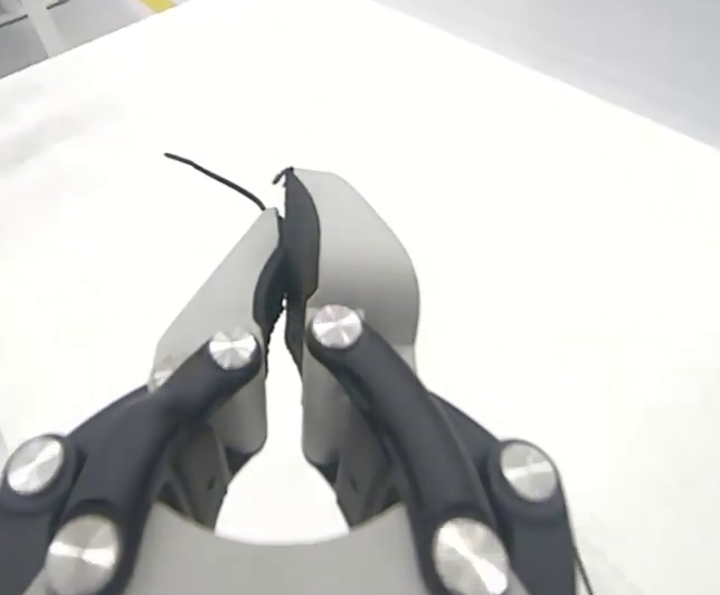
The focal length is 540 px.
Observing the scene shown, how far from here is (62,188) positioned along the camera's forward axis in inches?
17.41

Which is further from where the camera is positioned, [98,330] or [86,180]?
[86,180]

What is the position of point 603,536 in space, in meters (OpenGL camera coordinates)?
(0.128, -0.123, -0.315)

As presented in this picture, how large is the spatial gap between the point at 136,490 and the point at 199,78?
0.56 meters

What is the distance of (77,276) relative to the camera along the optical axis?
39.1cm

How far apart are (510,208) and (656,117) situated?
52.48 inches

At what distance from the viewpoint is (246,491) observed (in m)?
0.32

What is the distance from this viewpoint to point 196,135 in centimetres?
48.5

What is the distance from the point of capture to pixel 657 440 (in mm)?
343

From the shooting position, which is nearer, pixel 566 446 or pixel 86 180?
pixel 566 446

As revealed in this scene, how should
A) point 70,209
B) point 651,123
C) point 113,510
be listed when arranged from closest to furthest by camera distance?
point 113,510 → point 70,209 → point 651,123

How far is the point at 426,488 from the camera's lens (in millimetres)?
73

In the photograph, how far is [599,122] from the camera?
1.616 ft

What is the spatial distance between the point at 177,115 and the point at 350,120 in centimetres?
18.6

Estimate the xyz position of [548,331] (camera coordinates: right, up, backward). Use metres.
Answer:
(0.129, -0.018, -0.379)

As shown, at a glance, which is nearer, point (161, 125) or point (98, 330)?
point (98, 330)

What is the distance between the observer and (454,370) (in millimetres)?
362

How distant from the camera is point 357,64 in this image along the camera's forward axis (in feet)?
1.79

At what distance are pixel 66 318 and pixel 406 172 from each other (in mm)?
311

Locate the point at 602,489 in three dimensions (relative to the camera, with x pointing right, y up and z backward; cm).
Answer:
(13.4, -10.3, -32.7)

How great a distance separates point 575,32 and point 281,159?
1631mm

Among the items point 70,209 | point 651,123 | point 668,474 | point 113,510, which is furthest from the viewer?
point 651,123

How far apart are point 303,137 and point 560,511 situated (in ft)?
1.49
